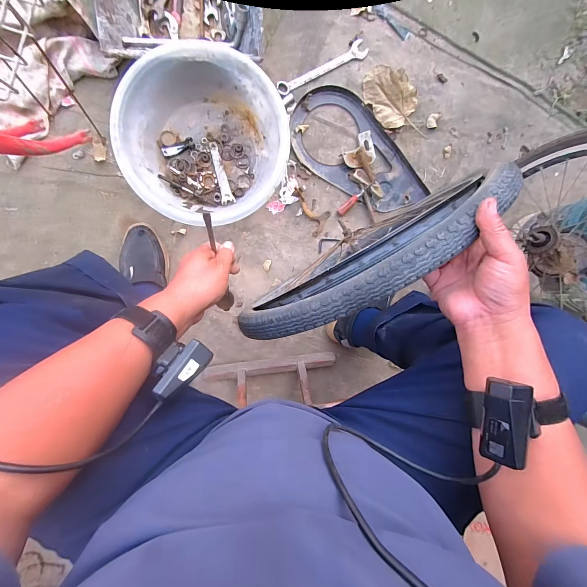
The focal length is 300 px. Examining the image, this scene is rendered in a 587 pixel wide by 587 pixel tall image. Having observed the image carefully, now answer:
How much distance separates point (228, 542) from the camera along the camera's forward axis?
168 mm

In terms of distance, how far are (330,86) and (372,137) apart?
0.505 ft

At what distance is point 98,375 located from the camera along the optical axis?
0.834 feet

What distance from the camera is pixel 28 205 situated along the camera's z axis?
64.4cm

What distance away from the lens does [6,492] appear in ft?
0.640

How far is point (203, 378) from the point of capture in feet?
2.404

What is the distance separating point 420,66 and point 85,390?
941mm

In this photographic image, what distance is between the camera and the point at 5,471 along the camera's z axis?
198 millimetres

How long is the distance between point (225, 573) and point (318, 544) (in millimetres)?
49

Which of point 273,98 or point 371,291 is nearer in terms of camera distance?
point 371,291

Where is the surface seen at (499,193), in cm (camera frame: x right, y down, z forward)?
(21.4, -10.4, 31.3)

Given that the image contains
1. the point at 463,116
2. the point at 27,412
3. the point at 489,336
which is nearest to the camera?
the point at 27,412

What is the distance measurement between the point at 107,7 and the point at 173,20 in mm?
129

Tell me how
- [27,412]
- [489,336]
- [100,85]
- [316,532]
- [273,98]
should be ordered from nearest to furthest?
[316,532], [27,412], [489,336], [273,98], [100,85]

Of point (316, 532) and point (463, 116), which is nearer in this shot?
point (316, 532)

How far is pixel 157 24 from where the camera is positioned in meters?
0.634

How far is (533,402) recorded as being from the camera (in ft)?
0.848

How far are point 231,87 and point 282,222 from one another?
0.299 metres

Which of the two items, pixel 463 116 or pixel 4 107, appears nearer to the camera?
pixel 4 107

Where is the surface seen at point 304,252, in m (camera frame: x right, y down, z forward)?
(0.028, -0.102, 0.750)

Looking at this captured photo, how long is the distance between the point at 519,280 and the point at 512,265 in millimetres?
15

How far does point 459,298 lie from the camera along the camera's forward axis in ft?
1.037

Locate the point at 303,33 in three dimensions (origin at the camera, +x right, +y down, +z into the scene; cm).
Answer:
(2.4, -59.9, 69.3)
